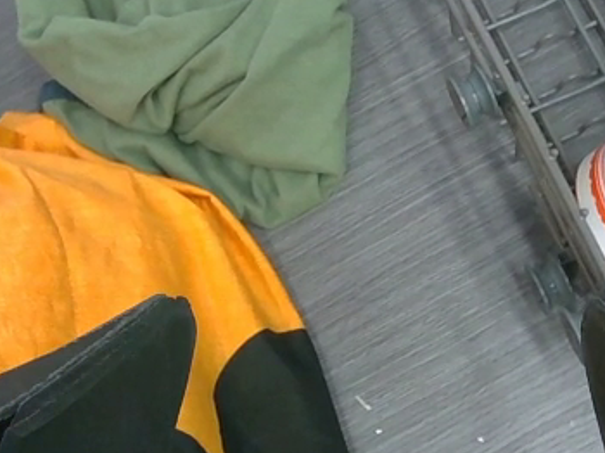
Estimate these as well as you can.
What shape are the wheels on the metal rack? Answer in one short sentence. The wheels are round, like small discs.
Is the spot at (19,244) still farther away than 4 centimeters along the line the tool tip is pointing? Yep.
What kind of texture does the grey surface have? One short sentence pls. It has fine streaks running across it, like a grey wood grain.
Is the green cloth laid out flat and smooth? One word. No
